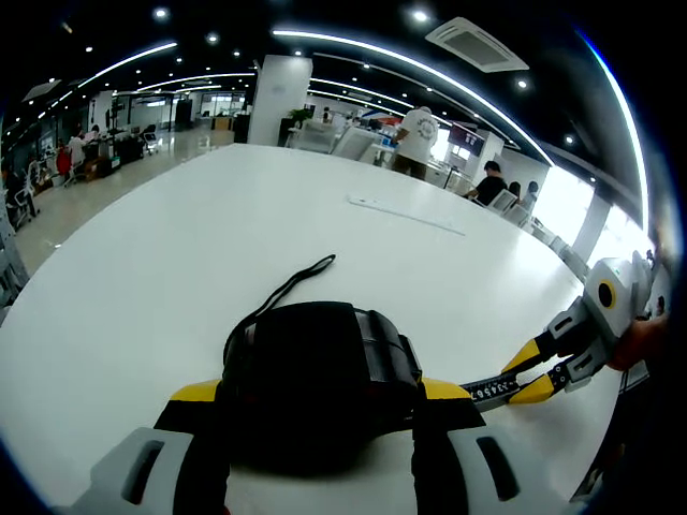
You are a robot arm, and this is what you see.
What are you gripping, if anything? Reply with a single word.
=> Tape measure
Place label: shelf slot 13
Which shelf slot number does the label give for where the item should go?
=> Slot 13
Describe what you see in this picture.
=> Two grippers with yellow and black fingers work with a black tape measure on a white table, with people and chairs in an open office behind.
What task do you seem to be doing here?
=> Pulling the tape out of a tape measure with a second gripper.
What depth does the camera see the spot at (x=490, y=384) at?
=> From the lens, the spot at (x=490, y=384) is about 14.7 cm away.
